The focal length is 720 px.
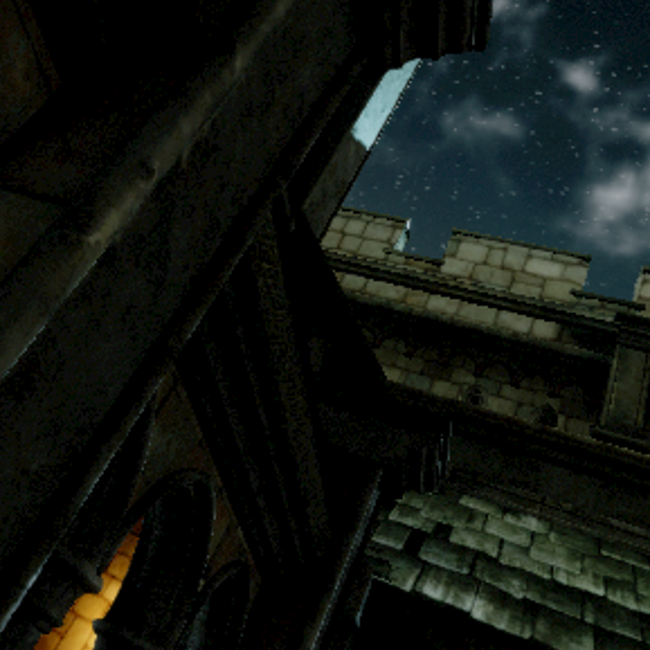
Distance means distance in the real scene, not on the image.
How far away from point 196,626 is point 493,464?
354 centimetres

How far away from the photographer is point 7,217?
1.33m

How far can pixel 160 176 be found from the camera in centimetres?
138

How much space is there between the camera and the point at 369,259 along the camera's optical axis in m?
12.4

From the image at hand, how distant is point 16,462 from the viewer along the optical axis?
1244 mm

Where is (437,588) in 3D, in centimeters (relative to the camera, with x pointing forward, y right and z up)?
(461, 67, -162)

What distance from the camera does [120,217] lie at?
1.29 m

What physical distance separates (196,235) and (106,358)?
1.25 feet

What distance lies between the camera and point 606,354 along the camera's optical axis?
1084 centimetres

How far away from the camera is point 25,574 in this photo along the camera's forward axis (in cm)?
130

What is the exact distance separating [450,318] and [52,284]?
10518 mm

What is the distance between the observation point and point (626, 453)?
6435 mm

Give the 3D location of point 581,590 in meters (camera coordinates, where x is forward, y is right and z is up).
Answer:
(4.96, 1.65, -1.73)

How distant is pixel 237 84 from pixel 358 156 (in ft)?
17.7

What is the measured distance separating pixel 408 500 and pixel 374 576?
117cm

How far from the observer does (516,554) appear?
5.24 meters

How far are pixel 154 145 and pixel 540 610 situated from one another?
422 cm

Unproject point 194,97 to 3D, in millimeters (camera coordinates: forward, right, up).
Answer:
(1451, -274, 471)
